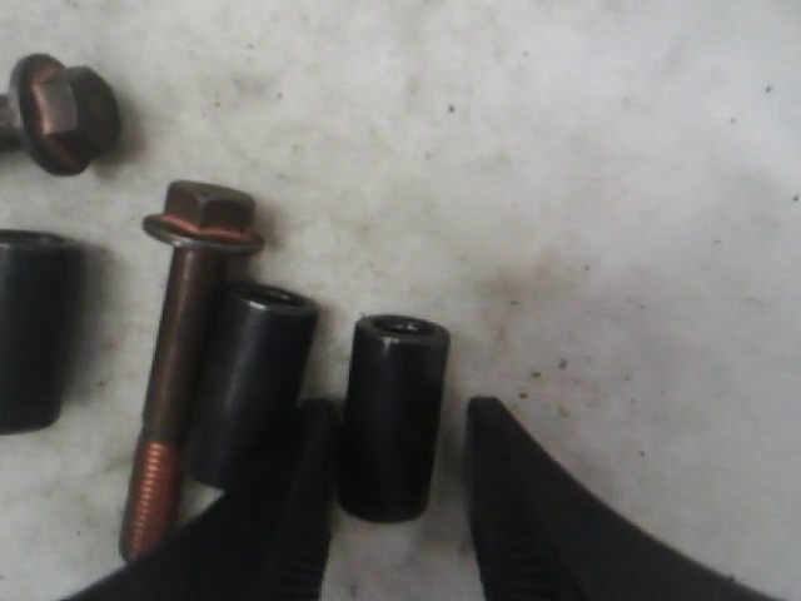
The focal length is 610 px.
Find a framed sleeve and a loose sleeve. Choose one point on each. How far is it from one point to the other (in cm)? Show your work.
Framed sleeve: at (392, 374), depth ≈ 10.5 cm
Loose sleeve: at (26, 327), depth ≈ 10.5 cm
Gap across the image ≈ 6.3 cm
Depth gap = 10.5 - 10.5 = 0.0 cm
Straight-line distance = √(gap across the image² + depth gap²) = √(6.3² + 0.0²) = 6.3 cm
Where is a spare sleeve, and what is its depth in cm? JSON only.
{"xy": [250, 374], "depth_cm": 10.4}
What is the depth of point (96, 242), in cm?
11.7
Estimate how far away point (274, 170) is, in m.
0.12
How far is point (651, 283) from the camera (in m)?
0.12
